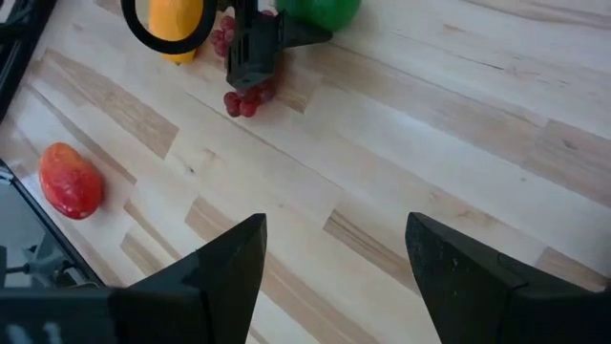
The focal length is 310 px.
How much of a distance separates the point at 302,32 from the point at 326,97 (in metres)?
0.07

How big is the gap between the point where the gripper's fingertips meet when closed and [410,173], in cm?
18.5

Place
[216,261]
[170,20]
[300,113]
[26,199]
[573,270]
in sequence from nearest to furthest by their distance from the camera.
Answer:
[216,261], [573,270], [300,113], [170,20], [26,199]

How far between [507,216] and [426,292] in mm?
193

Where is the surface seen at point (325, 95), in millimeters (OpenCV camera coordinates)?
(15, -82, 320)

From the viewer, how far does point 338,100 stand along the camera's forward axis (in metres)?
0.31

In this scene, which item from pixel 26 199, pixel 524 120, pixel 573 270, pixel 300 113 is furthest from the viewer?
pixel 26 199

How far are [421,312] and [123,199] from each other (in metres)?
0.40

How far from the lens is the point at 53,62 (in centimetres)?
54.3

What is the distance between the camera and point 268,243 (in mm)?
325

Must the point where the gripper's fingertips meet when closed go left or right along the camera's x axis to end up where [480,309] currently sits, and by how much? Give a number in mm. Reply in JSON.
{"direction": "right", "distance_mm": 26}

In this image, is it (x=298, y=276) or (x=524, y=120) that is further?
(x=298, y=276)

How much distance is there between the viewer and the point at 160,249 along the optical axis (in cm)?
38.5

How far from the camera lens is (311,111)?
0.32 meters

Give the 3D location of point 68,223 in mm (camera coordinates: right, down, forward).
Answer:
(-368, 73, 468)

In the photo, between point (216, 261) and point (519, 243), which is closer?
point (216, 261)

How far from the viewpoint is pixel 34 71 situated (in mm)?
566

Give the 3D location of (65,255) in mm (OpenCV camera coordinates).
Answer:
(-359, 118, 451)

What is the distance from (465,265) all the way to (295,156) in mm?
262

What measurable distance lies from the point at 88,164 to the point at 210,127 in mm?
205

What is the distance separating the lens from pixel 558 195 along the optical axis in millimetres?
230

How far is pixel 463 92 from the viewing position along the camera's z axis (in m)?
0.27

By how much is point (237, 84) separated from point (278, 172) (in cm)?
10.2

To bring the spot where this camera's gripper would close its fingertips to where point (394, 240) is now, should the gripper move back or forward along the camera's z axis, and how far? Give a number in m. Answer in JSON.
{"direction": "forward", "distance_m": 0.165}

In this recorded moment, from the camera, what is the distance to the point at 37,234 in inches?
19.34

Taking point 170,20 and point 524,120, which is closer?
point 524,120

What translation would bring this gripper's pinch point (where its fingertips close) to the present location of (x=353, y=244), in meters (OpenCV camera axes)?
(0.030, 0.045, 0.179)
